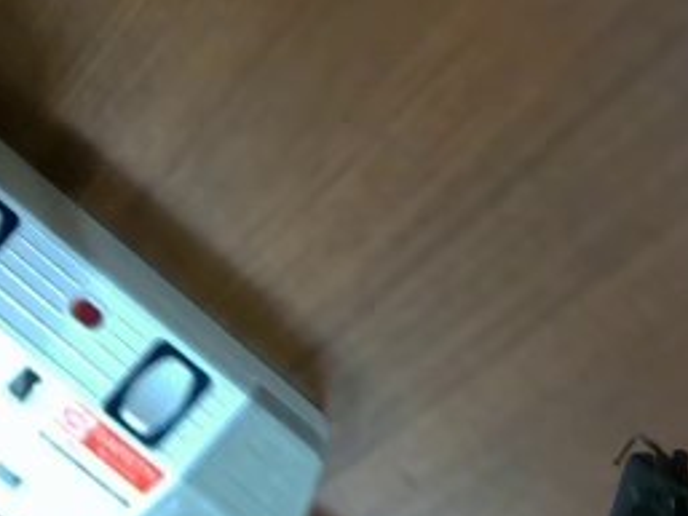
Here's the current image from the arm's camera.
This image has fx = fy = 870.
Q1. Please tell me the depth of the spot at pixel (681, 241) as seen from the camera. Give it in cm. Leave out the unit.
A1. 19.3

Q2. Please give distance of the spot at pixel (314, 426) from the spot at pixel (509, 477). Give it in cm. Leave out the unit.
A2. 4.9

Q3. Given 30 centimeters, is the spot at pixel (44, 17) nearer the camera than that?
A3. Yes.

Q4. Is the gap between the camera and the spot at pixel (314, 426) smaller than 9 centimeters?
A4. No.

